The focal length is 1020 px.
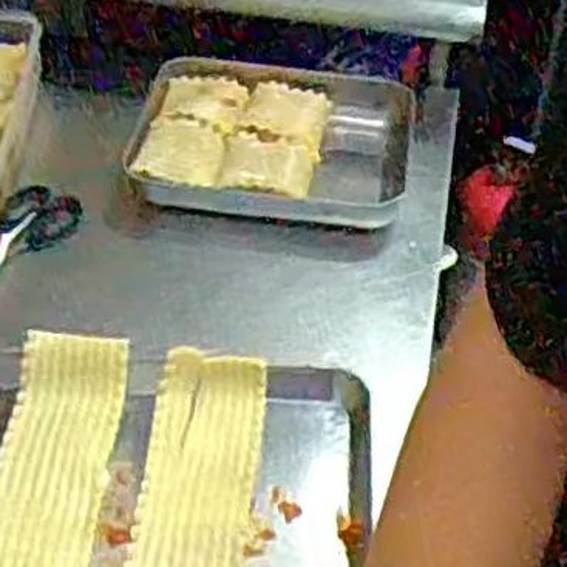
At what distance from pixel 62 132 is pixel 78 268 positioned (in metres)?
0.143

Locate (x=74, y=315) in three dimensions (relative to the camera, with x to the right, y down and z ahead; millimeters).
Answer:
(-166, 26, 829)

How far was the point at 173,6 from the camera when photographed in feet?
3.270

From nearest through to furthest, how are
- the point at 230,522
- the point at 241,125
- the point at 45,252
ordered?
the point at 230,522
the point at 45,252
the point at 241,125

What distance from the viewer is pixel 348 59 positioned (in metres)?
0.997

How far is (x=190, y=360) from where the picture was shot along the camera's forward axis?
0.766m

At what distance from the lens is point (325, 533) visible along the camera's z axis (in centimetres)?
70.3

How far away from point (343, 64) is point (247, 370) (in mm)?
376

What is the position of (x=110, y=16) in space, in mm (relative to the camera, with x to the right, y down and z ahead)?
(-172, -267, 1025)

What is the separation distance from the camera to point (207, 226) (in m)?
0.889

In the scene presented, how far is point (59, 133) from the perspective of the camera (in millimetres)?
915

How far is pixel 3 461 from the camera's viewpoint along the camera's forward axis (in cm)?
72.6

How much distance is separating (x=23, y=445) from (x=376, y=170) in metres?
0.437

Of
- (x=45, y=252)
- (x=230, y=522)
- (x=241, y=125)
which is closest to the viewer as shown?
(x=230, y=522)

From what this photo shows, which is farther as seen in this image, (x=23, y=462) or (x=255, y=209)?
(x=255, y=209)

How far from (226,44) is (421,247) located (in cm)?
31.8

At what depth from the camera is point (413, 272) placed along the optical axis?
86.7 centimetres

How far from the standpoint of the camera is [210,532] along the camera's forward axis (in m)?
0.699

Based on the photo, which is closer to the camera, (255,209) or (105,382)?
(105,382)

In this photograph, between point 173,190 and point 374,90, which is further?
point 374,90

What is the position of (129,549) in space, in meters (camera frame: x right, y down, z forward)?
(-0.101, 0.175, 0.685)

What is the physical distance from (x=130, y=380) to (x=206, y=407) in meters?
0.059

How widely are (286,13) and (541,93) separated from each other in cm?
27.7
